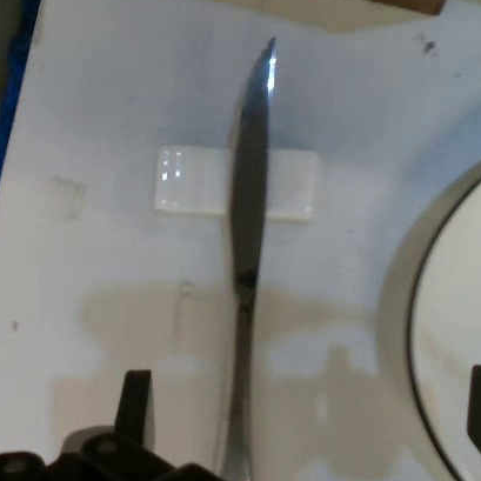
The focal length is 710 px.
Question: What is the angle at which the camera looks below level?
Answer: roughly 81 deg

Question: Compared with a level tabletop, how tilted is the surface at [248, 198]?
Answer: roughly 11 deg

